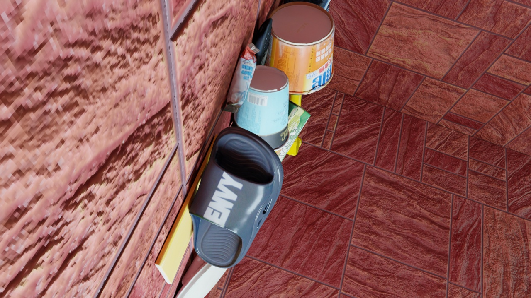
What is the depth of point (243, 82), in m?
0.551
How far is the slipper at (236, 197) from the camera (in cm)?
54.0
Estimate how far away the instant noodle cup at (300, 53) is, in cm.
71.8
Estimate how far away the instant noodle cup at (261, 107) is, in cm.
64.8
